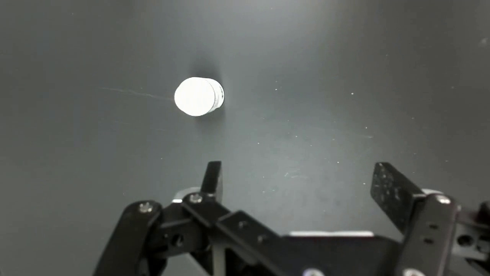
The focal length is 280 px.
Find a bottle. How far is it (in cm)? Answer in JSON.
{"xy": [195, 96], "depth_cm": 40.8}
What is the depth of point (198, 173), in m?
0.520
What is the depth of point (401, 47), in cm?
43.2
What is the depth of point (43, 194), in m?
0.581
